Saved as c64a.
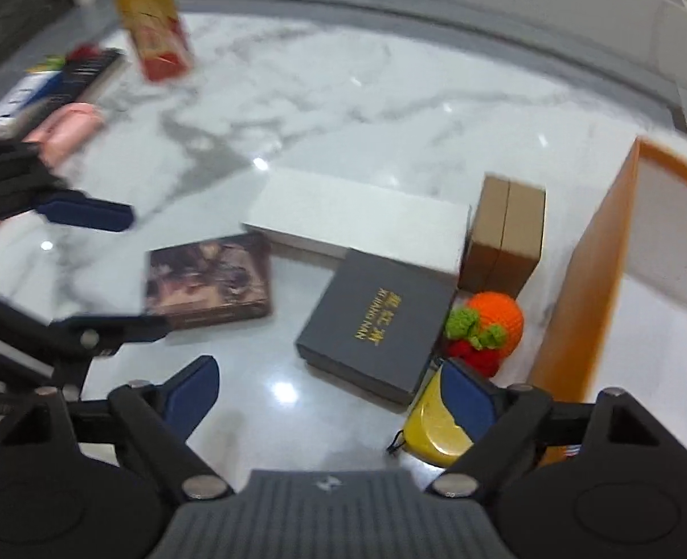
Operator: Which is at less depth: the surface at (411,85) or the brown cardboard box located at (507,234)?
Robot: The brown cardboard box located at (507,234).
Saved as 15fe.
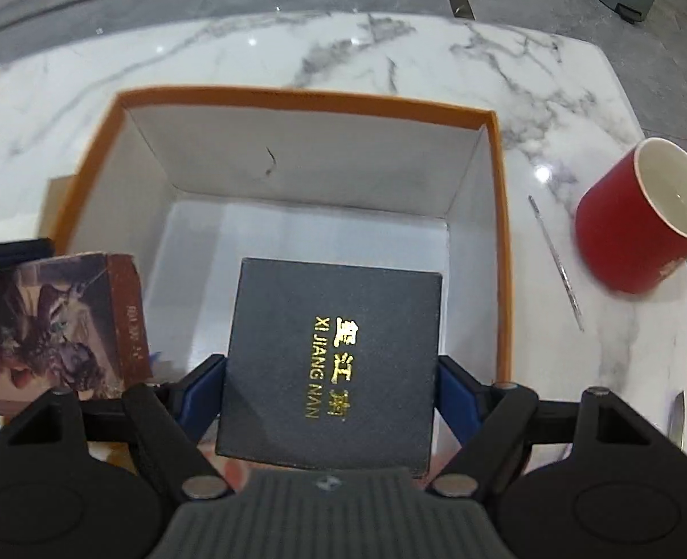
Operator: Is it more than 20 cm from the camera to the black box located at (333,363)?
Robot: No.
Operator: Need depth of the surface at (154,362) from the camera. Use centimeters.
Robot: 25.6 cm.
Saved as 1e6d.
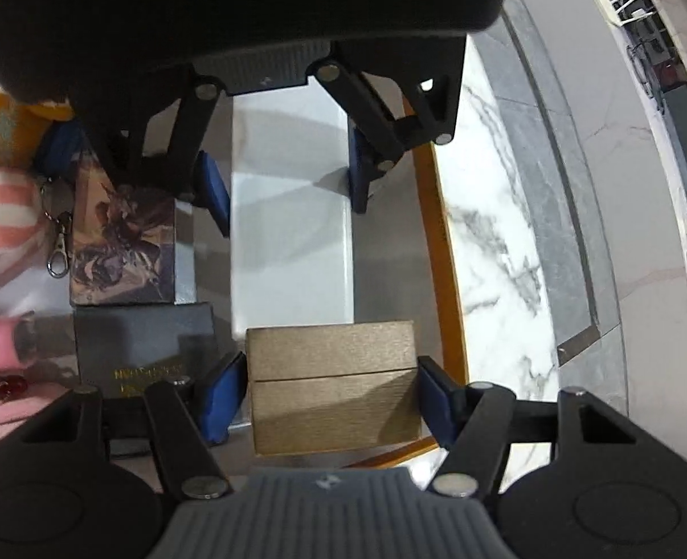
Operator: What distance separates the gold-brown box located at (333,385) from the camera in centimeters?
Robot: 11.8 cm.
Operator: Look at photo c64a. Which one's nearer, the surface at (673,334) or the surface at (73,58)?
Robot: The surface at (673,334).
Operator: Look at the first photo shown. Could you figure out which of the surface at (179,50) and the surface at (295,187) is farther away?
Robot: The surface at (179,50).
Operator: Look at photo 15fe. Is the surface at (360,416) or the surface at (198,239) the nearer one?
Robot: The surface at (360,416).
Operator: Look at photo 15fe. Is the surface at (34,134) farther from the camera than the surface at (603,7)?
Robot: No.
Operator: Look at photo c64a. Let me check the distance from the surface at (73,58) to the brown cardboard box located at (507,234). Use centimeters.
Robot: 58.8 cm.
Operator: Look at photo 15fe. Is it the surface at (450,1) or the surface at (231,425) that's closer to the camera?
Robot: The surface at (231,425).
